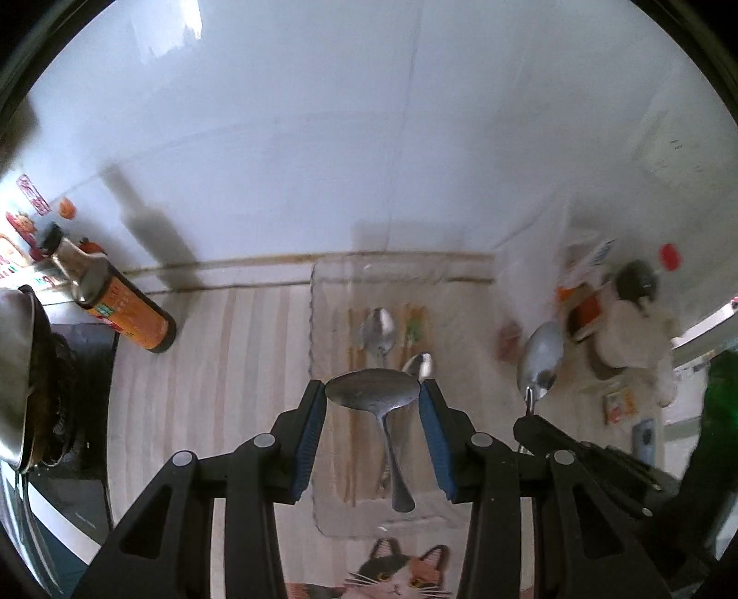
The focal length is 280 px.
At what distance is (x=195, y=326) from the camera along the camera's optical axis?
0.34 meters

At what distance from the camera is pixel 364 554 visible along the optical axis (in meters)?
0.24

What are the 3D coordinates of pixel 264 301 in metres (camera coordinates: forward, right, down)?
(0.361, -0.143, -0.016)

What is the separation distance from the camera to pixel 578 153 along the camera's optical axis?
0.607 ft

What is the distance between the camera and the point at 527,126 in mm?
172

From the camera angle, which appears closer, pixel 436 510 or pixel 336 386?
pixel 336 386

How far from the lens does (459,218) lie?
0.956 ft

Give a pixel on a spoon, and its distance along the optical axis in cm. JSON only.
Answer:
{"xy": [375, 395], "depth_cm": 12.3}

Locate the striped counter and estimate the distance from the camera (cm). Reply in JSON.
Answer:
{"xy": [222, 369], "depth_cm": 31.9}

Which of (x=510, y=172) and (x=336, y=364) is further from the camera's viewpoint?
(x=336, y=364)

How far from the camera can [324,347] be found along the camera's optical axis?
1.115 ft

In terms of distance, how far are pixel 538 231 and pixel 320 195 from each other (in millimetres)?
225

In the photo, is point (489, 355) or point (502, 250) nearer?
point (502, 250)

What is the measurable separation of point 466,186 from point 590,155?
0.469 ft

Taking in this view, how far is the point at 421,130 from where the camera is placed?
19.0 centimetres

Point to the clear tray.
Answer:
(323, 507)

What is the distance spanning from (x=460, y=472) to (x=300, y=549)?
30.4cm

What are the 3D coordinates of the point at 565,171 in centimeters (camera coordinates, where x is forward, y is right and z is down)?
(21.0, 19.7, -14.5)

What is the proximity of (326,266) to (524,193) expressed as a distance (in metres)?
0.25

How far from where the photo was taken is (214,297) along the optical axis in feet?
1.18
